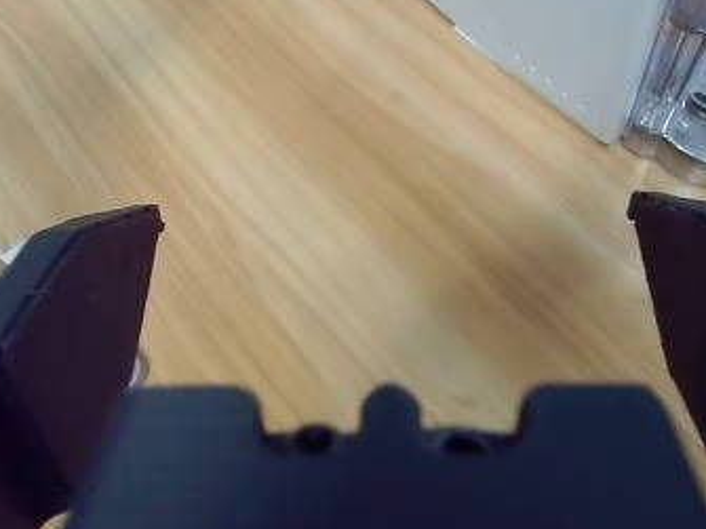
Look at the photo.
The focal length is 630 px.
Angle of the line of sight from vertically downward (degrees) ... 22
